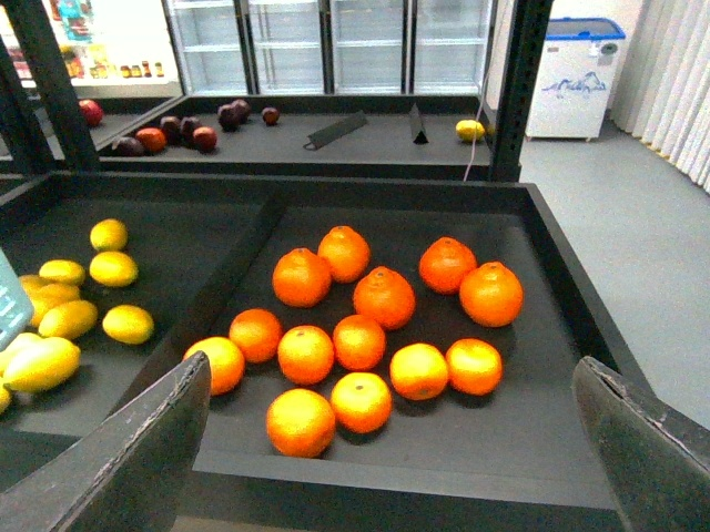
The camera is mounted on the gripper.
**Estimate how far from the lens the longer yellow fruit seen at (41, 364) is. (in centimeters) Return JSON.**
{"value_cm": 58.1}

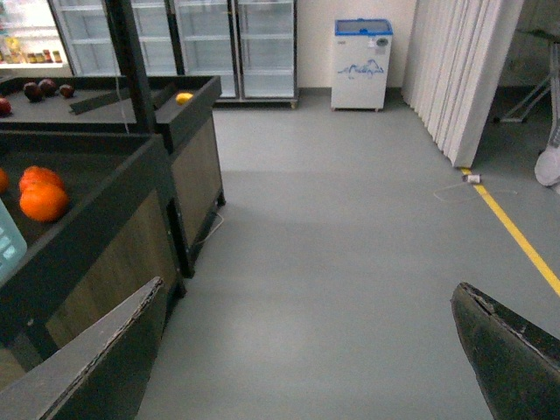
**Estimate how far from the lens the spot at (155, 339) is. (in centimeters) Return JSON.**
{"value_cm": 9.1}

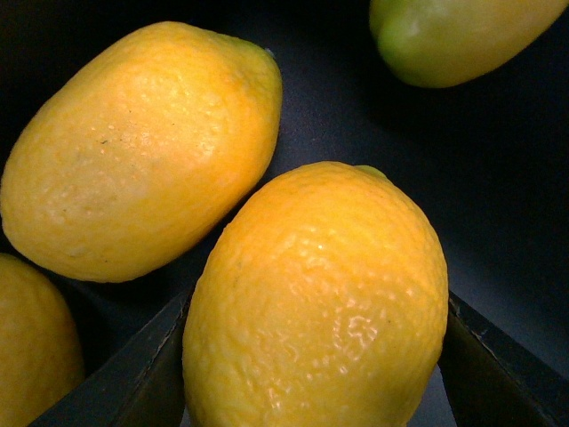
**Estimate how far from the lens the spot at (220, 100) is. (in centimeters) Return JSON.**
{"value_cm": 8.2}

